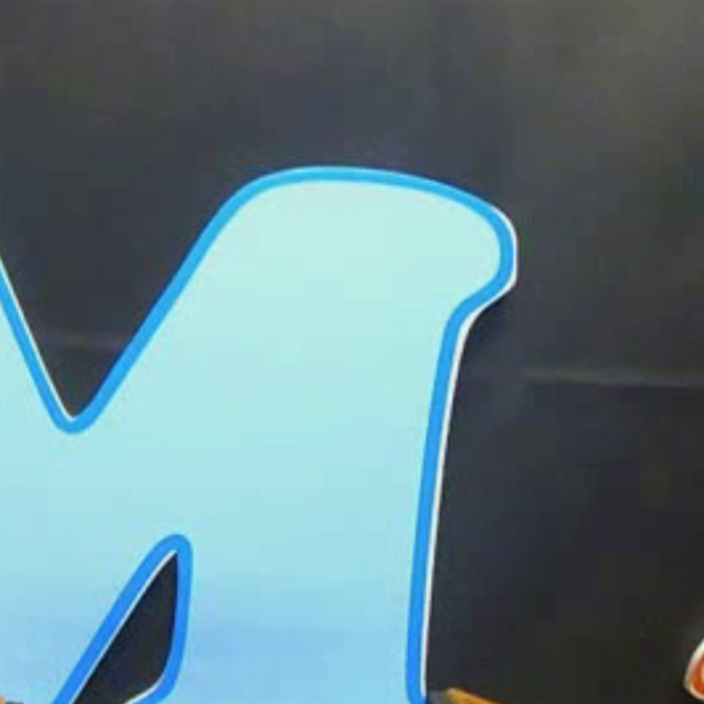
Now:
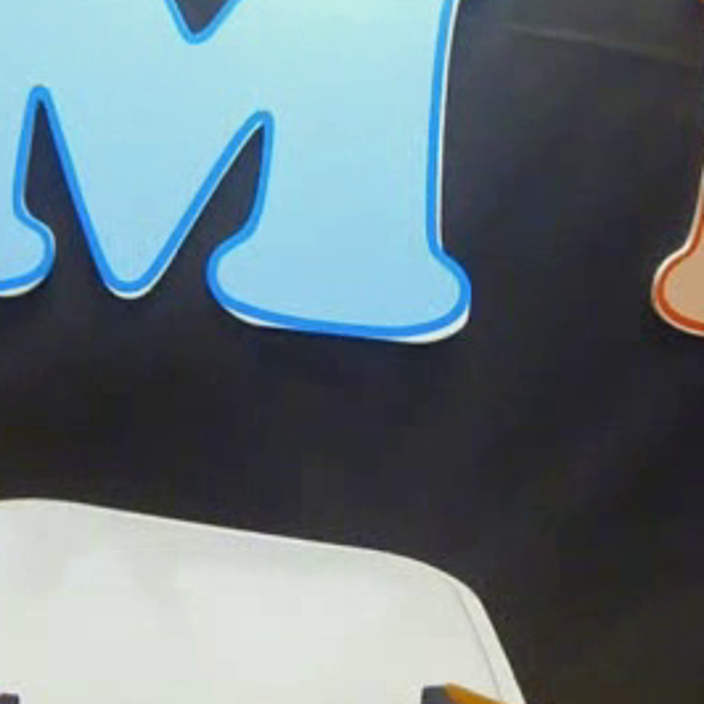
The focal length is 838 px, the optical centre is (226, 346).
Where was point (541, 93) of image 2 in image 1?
[572, 464]
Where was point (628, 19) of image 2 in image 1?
[695, 333]
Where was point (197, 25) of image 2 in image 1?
[75, 400]
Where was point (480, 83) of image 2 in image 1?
[486, 464]
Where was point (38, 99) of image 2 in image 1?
out of view
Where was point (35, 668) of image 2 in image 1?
out of view
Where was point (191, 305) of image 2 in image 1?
out of view
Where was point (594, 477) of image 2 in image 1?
out of view
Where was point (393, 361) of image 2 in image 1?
out of view
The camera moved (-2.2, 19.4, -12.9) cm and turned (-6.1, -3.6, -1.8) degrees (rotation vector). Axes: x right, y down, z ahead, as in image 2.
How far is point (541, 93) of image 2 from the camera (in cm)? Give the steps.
In image 1: (572, 464)
Lens distortion: too large to triangulate
Depth by eye ≈ 44.9 cm
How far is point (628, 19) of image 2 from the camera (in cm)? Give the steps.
In image 1: (695, 333)
Lens distortion: too large to triangulate
Depth by eye ≈ 44.1 cm
